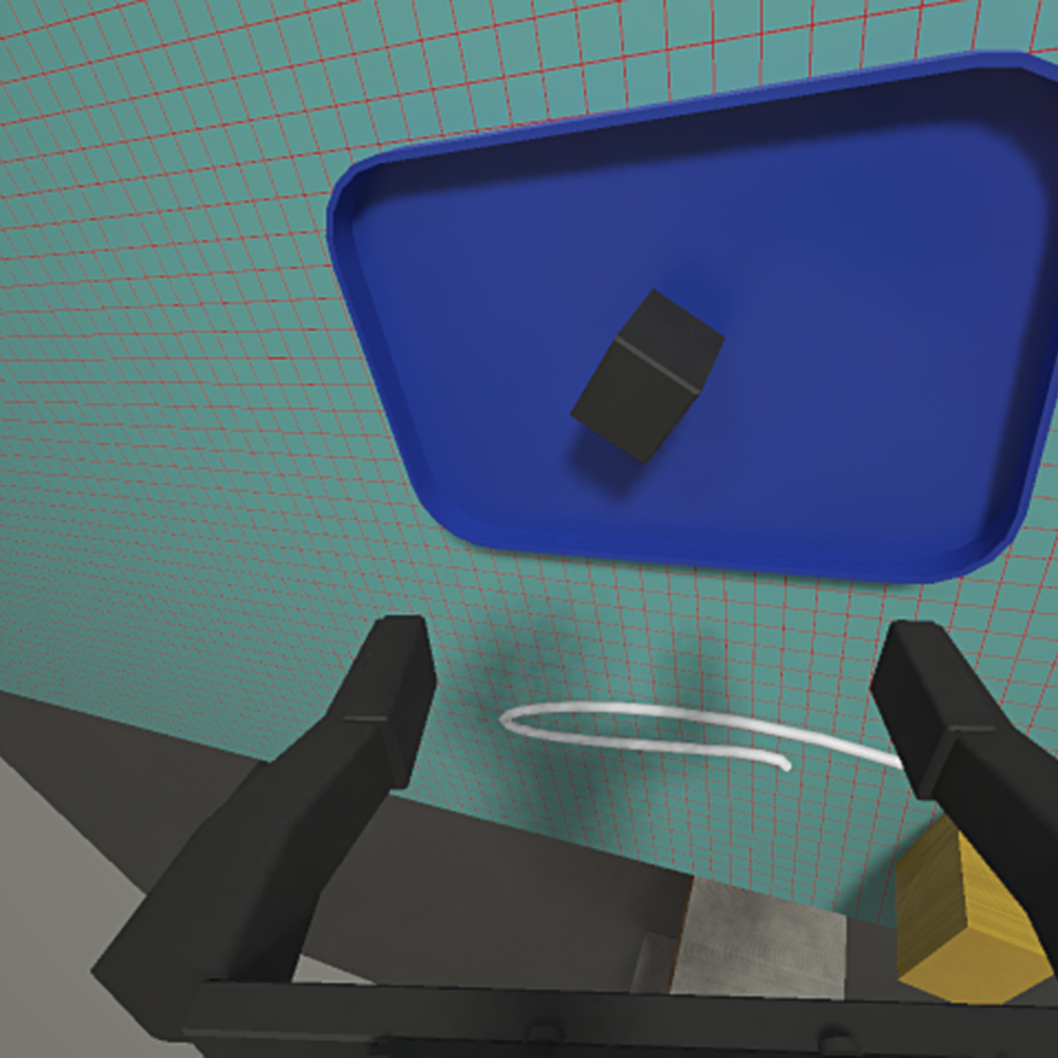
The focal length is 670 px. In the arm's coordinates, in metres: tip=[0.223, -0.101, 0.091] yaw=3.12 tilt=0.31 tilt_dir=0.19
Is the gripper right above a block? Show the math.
Block: pixel (649, 378)
Going straight down, the gripper lands at: (751, 365)
Gap right in the picture ≈ -0.028 m
Gap up in the picture ≈ 0.013 m
Picture right, in the arm's axes = (cos(yaw), sin(yaw)) = (cos(3.12), sin(3.12)) = (-1.000, 0.022)
Picture up, in the arm's axes = (-sin(yaw), cos(yaw)) = (-0.022, -1.000)
Move = gap right · picture right + gap up · picture up = -0.028 · (-1.000, 0.022) + 0.013 · (-0.022, -1.000) = (0.028, -0.014) m
Target = tip + move = (0.223, -0.101) + (0.028, -0.014) = (0.251, -0.115) m
Length of the move = √(0.028² + (-0.014)²) = 0.031 m
Lined up (within 0.02 m)? 0.031 ≥ 0.02, so no
